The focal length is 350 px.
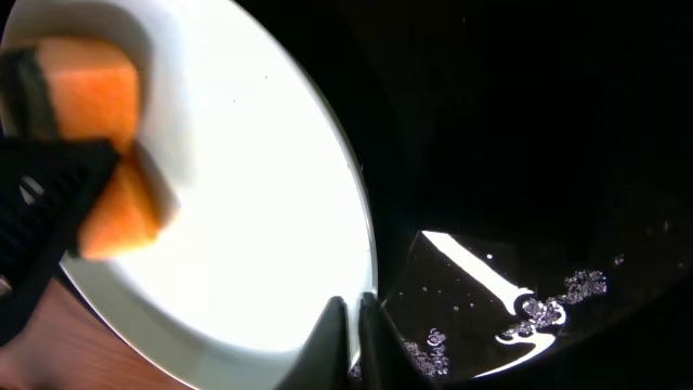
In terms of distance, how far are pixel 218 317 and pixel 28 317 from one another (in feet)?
0.229

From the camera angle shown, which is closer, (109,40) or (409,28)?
(409,28)

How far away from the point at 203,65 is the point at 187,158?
3.9 centimetres

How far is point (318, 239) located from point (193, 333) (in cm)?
10.2

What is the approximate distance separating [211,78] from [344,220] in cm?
6.8

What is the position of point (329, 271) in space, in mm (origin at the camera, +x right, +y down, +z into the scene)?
(-5, 29, 130)

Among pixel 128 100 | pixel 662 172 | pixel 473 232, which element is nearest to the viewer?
pixel 662 172

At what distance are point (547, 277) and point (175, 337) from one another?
17.7 cm

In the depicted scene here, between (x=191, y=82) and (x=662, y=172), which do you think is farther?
(x=191, y=82)

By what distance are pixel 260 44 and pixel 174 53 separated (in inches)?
1.44

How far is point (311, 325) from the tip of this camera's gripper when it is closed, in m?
0.051

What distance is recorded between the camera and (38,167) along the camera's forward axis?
12.4cm

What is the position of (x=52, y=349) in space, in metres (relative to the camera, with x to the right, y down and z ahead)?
(-0.262, 0.140, 0.314)

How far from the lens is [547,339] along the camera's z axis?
115mm

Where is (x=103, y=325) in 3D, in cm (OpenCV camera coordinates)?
(-17.4, 9.6, 25.2)

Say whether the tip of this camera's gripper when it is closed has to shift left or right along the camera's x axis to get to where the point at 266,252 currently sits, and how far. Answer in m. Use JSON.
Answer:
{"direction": "left", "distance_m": 0.031}

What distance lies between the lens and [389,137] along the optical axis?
11.1cm

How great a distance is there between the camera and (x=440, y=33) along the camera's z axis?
0.094m

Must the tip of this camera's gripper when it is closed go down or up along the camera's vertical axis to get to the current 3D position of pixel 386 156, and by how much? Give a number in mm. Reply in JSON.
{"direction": "up", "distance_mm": 47}

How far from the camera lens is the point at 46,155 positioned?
12.6 centimetres

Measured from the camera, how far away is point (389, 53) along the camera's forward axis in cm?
10.1

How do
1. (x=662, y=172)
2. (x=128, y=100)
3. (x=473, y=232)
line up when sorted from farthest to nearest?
(x=128, y=100) > (x=473, y=232) > (x=662, y=172)

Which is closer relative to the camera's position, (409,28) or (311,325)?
(409,28)

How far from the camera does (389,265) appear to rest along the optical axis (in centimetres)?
12.8

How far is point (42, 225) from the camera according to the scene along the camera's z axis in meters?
0.128

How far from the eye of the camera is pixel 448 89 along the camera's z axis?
0.322 feet

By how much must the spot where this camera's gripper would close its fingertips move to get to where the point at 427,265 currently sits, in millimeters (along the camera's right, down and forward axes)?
(29, -10, 27)
